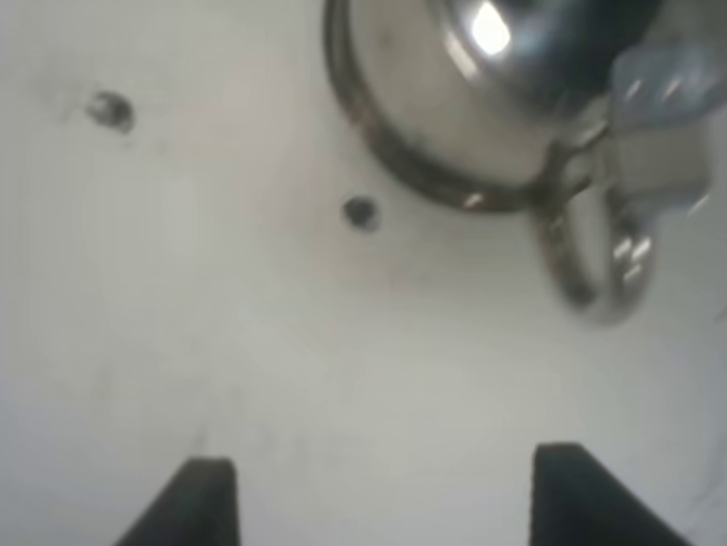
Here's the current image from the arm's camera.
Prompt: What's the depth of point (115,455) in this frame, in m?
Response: about 0.245 m

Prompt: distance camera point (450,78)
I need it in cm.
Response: about 17.9 cm

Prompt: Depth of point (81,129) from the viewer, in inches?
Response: about 9.5 in

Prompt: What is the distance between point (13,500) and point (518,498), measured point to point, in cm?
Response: about 13.5 cm

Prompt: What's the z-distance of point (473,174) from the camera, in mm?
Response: about 233 mm

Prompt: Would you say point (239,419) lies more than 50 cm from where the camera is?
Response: no

